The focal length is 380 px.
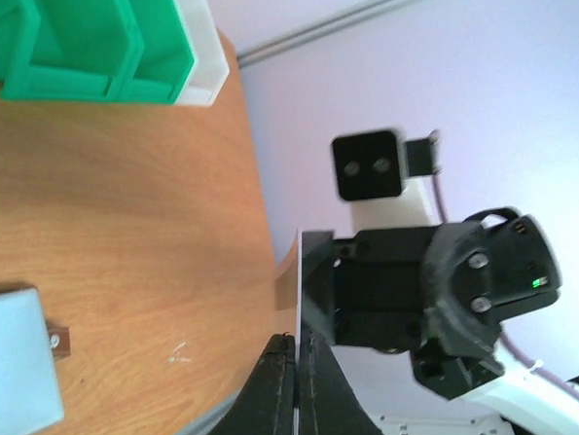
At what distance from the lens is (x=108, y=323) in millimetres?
355

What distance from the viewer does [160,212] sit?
0.471 metres

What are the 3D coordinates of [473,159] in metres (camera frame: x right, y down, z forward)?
(0.361, -0.115, 0.740)

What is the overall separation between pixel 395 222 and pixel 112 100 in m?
0.315

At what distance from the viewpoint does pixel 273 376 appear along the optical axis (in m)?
0.070

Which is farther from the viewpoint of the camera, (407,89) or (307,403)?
(407,89)

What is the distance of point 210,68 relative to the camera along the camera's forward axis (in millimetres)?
584

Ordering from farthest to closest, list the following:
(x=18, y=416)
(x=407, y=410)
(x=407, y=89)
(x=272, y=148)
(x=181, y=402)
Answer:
(x=272, y=148), (x=407, y=89), (x=407, y=410), (x=181, y=402), (x=18, y=416)

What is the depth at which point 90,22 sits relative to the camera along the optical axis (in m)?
0.365

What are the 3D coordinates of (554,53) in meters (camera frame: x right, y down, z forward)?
(0.501, -0.311, 0.709)

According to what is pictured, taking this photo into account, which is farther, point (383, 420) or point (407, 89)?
point (407, 89)

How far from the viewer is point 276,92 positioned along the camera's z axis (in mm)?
890

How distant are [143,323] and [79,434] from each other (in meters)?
0.115

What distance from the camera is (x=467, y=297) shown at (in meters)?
0.181

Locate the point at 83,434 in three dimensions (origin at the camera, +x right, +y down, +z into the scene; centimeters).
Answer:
(-16.6, 17.4, 30.4)

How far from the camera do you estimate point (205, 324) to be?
0.504m

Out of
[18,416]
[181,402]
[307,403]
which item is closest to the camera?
[307,403]

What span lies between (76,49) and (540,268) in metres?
0.445

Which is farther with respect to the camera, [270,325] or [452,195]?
[452,195]

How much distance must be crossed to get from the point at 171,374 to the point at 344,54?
732mm

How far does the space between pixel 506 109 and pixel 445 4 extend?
0.857ft

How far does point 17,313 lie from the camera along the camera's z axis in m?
0.259

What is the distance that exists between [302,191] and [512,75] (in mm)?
473
